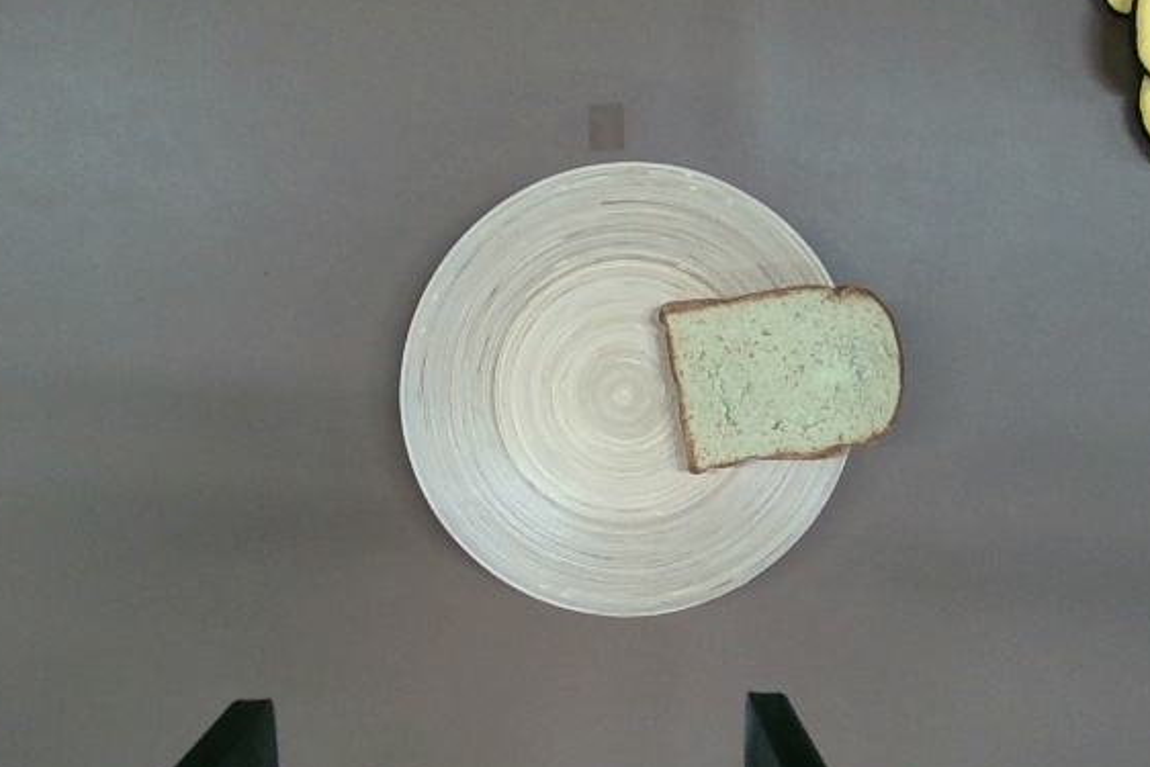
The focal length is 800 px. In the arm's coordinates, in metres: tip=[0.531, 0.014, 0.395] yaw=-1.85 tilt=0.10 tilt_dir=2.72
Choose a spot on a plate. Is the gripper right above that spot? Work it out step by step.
Plate: at (539, 393)
Spot straight below the gripper: (558, 395)
Gap right in the picture ≈ -0.012 m
Gap up in the picture ≈ 0.003 m
Picture right, in the arm's axes = (cos(yaw), sin(yaw)) = (cos(-1.85), sin(-1.85)) = (-0.276, -0.961)
Picture up, in the arm's axes = (-sin(yaw), cos(yaw)) = (0.961, -0.276)
Move = gap right × picture right + gap up × picture up = -0.012 × (-0.276, -0.961) + 0.003 × (0.961, -0.276) = (0.006, 0.011) m
Goal = tip + move = (0.531, 0.014) + (0.006, 0.011) = (0.537, 0.025) m
Length of the move = √(0.006² + 0.011²) = 0.013 m
Lined up (within 0.02 m)? 0.013 < 0.02, so yes
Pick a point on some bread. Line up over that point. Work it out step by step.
Bread: at (788, 373)
Spot straight below the gripper: (558, 395)
Gap right in the picture ≈ 0.149 m
Gap up in the picture ≈ 0.019 m
Picture right, in the arm's axes = (cos(yaw), sin(yaw)) = (cos(-1.85), sin(-1.85)) = (-0.276, -0.961)
Picture up, in the arm's axes = (-sin(yaw), cos(yaw)) = (0.961, -0.276)
Move = gap right × picture right + gap up × picture up = 0.149 × (-0.276, -0.961) + 0.019 × (0.961, -0.276) = (-0.023, -0.148) m
Goal = tip + move = (0.531, 0.014) + (-0.023, -0.148) = (0.508, -0.134) m
Length of the move = √((-0.023)² + (-0.148)²) = 0.150 m
Lined up before moving (within 0.02 m)? 0.150 ≥ 0.02, so no
